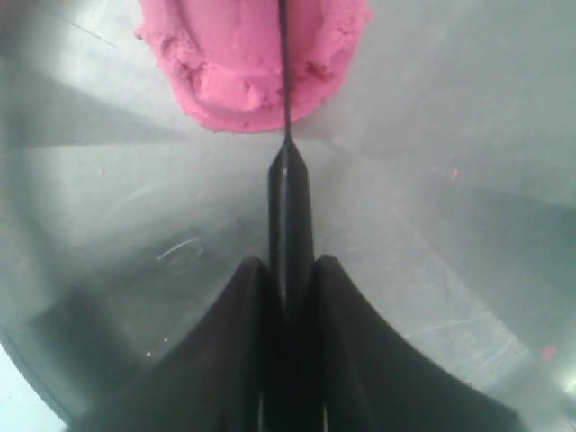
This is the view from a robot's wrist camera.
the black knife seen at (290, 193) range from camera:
4.4 inches
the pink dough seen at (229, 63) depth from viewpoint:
4.4 inches
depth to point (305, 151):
6.0 inches
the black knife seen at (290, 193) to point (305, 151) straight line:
1.7 inches
